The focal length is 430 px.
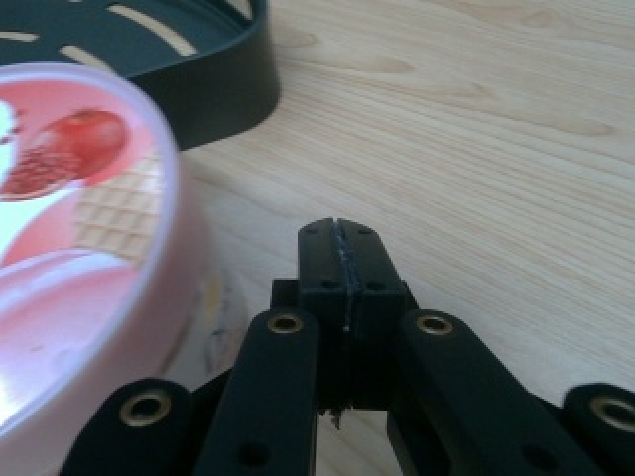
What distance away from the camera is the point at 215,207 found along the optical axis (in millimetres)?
164

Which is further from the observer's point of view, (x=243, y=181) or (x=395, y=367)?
(x=243, y=181)

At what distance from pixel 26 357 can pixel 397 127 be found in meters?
0.153

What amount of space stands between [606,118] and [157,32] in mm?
213

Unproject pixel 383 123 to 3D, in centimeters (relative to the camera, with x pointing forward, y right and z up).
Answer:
(18.2, 2.8, 4.8)

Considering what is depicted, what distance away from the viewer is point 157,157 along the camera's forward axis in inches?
3.41

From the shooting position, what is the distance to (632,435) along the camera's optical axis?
0.173 feet

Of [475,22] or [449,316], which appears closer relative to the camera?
[449,316]

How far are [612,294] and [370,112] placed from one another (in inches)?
4.33

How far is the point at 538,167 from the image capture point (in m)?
0.165

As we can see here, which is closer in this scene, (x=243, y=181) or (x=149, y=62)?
(x=243, y=181)

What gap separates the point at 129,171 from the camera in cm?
8.5

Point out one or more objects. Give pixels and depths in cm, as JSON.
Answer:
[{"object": "tray", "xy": [199, 90], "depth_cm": 15.9}, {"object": "jar", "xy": [20, 246], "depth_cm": 7.7}]

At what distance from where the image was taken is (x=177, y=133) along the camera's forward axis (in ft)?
0.560

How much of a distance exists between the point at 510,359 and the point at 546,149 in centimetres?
8.6

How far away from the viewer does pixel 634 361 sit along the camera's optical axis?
128 millimetres

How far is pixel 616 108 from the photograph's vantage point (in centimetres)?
17.8

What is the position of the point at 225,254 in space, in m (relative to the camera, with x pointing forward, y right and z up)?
(0.152, -0.033, -0.006)
